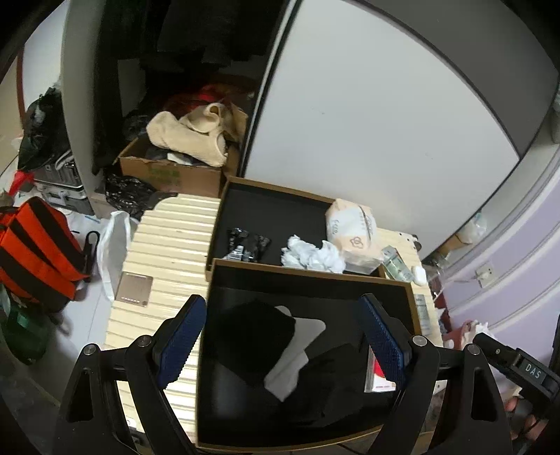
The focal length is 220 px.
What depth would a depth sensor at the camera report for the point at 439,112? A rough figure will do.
around 28 cm

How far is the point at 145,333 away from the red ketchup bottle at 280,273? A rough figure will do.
no red ketchup bottle visible

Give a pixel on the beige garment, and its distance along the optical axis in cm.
189,136, 46 cm

